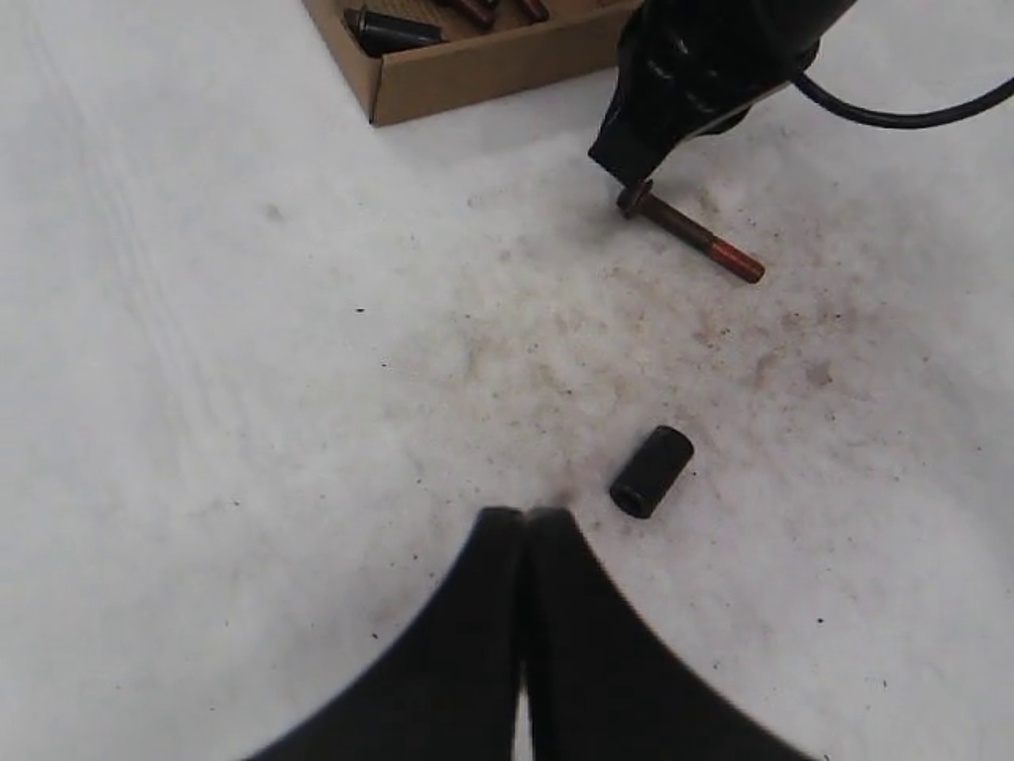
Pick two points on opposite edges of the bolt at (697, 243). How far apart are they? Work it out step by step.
Actual size: about 7.3 cm
Edges: (624, 189), (751, 283)
Size in pixels = sqrt((751 - 624)^2 + (283 - 189)^2) = 158 px
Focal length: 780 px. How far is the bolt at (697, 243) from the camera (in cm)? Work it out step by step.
Depth = focal length * actual size / size in pixels = 780 * 7.3 / 158 = 36.0 cm
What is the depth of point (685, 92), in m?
0.272
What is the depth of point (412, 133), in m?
0.352
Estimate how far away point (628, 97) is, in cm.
28.3
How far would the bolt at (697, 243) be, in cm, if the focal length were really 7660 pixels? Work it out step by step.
Depth = focal length * actual size / size in pixels = 7660 * 7.3 / 158 = 353.9 cm
